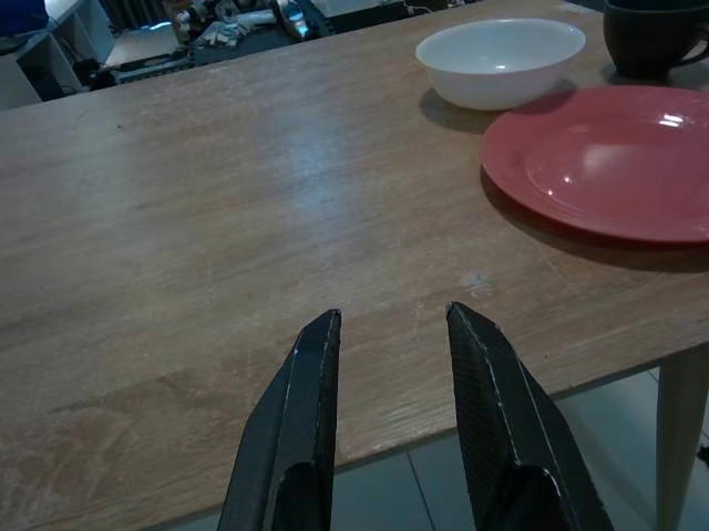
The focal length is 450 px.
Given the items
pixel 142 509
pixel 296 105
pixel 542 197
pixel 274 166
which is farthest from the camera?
pixel 296 105

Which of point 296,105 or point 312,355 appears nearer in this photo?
point 312,355

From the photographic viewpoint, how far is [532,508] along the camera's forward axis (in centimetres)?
6.9

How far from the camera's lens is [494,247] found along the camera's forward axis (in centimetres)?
28.4

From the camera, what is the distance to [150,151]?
47.3cm

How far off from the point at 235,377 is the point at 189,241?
14.0cm

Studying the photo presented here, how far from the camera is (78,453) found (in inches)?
8.71

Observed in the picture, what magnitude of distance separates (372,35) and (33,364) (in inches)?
23.52

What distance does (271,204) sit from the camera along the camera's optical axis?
0.361 metres

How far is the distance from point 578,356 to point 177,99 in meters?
0.557

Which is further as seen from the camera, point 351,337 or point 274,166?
point 274,166

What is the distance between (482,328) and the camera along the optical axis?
3.60 inches

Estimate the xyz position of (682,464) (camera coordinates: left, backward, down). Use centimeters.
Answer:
(-38.4, -53.6, 23.4)

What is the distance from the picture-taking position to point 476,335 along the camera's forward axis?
89 millimetres

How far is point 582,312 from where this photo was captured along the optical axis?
0.237 metres

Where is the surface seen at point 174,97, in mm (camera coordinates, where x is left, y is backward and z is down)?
(238, -585, -218)

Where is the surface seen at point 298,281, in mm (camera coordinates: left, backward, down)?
(38, -288, 10)

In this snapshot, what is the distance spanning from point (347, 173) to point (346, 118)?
0.109 metres

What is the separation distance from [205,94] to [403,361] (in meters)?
0.485

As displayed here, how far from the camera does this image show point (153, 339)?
27.0 cm

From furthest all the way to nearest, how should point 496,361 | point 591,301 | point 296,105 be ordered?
1. point 296,105
2. point 591,301
3. point 496,361

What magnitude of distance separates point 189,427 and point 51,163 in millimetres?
416

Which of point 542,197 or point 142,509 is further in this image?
point 542,197
